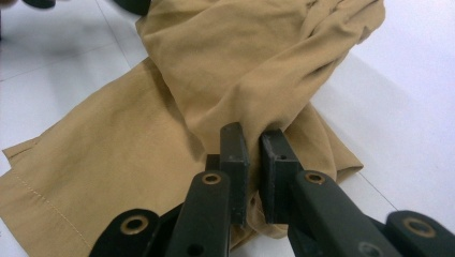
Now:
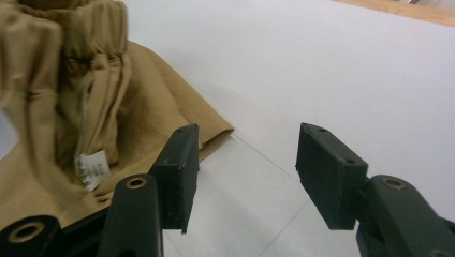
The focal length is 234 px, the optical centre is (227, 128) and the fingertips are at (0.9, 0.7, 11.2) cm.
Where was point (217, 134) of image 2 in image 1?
[342, 168]
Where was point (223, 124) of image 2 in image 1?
[351, 160]
